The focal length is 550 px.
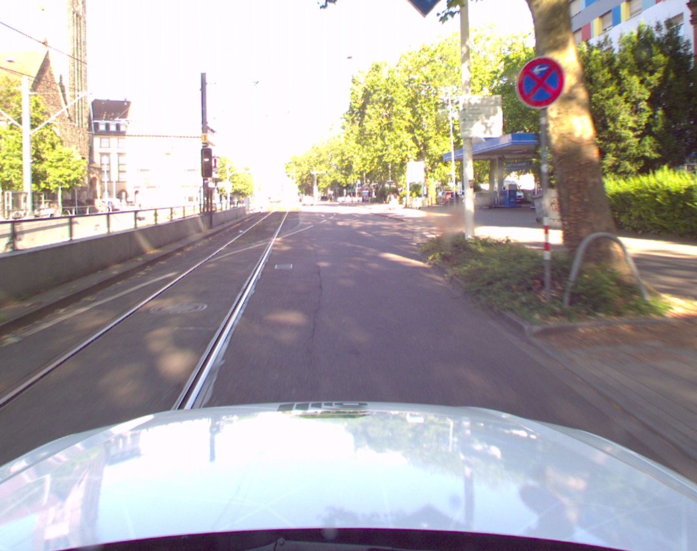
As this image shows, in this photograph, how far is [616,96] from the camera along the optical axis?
16554 millimetres

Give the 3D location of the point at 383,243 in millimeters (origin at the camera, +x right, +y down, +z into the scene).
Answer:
(1073, -1117, 18597)

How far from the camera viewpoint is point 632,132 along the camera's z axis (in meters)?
16.7

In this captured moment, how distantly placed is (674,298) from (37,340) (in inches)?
304

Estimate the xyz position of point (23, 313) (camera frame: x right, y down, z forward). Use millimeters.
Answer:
(-4213, 468, 6988)

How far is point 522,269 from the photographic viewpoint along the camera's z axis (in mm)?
7405

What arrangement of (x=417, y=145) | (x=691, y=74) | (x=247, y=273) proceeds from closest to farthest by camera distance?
(x=247, y=273), (x=691, y=74), (x=417, y=145)

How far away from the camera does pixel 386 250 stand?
1607 centimetres

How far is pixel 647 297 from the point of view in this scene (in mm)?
7140

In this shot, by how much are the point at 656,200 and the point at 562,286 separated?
10845 mm

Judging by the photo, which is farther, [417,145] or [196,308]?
[417,145]

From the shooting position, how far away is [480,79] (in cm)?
6345

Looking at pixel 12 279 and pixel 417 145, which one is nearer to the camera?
pixel 12 279

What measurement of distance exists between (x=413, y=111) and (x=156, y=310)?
62836mm

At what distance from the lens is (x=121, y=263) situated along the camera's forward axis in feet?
39.0

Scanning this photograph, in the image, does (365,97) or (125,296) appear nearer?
(125,296)

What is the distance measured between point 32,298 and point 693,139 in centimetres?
1868

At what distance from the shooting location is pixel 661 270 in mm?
9766

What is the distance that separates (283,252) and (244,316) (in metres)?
8.39

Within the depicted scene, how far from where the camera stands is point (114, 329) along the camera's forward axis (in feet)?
22.4

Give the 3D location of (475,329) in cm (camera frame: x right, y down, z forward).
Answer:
(142, 57, 661)

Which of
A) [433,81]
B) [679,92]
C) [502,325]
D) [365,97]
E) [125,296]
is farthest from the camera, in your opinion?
[365,97]

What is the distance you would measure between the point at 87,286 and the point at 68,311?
1.35m
